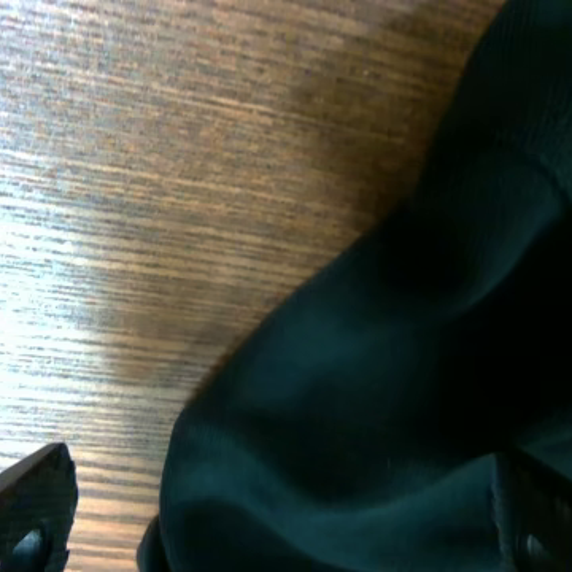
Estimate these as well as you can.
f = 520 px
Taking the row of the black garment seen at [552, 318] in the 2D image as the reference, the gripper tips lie below it.
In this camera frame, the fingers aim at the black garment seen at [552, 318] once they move up.
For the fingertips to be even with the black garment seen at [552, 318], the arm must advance 1.5 cm.
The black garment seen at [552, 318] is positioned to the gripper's right.
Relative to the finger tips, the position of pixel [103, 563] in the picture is lower.
